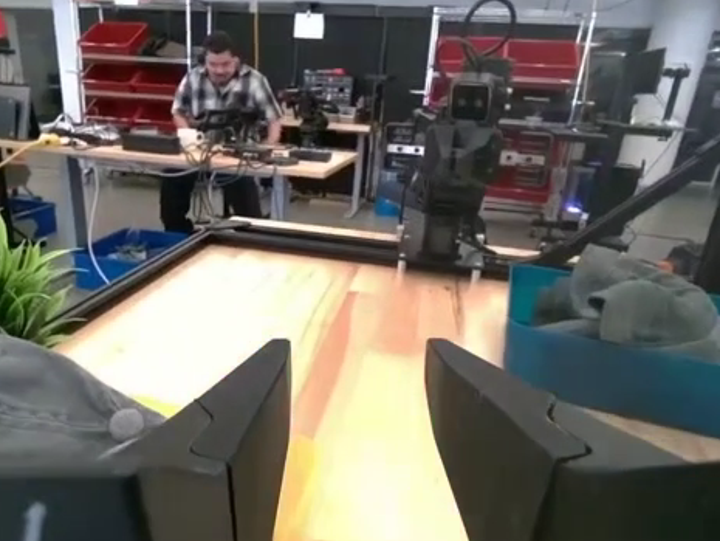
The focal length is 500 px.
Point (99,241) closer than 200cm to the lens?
Nope.
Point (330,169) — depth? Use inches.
About 86.0in.
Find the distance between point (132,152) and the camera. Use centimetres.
About 225.3cm.
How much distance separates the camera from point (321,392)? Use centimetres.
About 44.7cm.
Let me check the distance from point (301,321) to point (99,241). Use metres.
About 2.806m.
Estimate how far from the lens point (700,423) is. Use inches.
About 16.9in.
